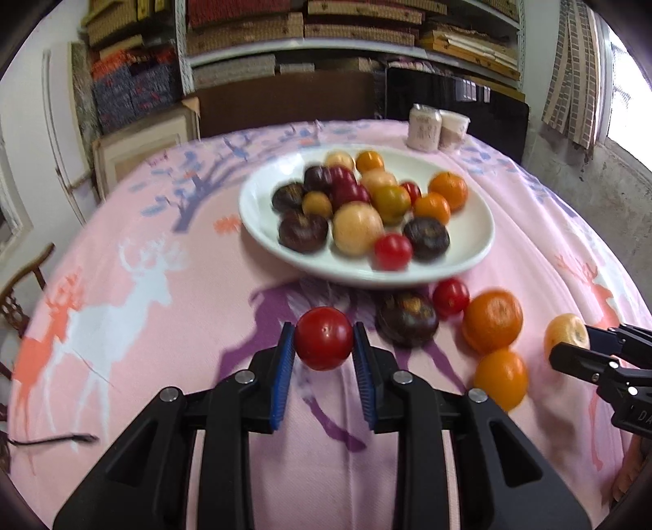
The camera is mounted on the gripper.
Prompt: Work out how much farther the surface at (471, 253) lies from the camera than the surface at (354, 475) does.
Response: 3.2 in farther.

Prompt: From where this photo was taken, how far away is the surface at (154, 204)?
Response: It's about 11.7 in away.

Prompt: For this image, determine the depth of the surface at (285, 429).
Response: 4.6 in.

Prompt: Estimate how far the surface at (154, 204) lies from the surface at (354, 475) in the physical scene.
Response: ~15.2 in

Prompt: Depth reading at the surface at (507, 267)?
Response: The depth is 7.9 in.

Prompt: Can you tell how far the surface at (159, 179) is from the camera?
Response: That's 14.5 in.

